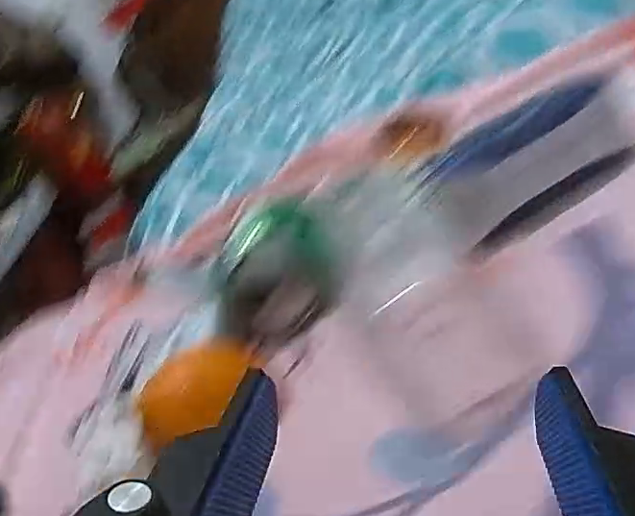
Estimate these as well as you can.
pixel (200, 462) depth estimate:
3.5 in
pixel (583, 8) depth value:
21.2 in
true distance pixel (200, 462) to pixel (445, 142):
14.9 in
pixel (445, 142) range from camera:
16.9 in
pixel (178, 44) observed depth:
87.1 in
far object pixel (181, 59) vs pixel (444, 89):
pixel (181, 59)
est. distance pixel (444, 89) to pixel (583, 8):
7.1 in
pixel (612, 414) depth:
7.4 in
